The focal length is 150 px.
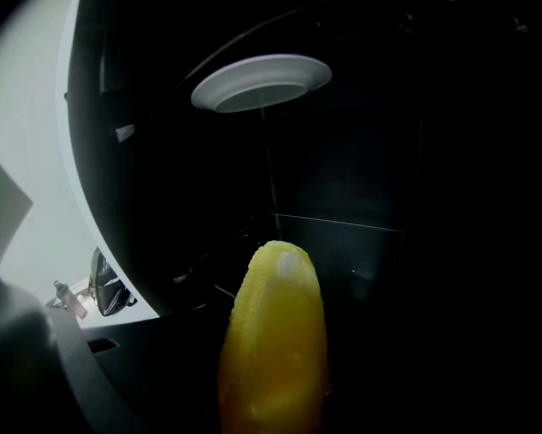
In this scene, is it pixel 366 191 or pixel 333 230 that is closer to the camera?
pixel 366 191

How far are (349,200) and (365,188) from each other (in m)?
0.037

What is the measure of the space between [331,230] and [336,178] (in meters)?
0.110

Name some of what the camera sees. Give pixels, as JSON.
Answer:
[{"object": "white plate", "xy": [259, 82]}, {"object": "glass shelf", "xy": [332, 226]}, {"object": "yellow corn cob", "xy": [275, 368]}]

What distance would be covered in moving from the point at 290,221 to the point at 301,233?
0.039 meters

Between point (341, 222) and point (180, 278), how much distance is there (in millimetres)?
306

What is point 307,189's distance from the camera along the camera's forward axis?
12.08 inches

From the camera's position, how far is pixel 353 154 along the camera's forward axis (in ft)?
0.762

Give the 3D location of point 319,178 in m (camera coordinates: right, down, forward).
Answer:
(0.092, -0.076, 0.283)

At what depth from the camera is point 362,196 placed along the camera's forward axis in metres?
0.247

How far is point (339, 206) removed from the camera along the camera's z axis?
0.279 m

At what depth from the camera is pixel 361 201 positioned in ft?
0.825

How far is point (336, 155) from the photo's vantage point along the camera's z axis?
249 mm

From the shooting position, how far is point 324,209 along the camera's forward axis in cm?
30.1

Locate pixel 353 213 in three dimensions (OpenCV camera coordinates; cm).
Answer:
(15.8, -0.9, 26.8)

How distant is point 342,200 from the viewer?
27.2 centimetres
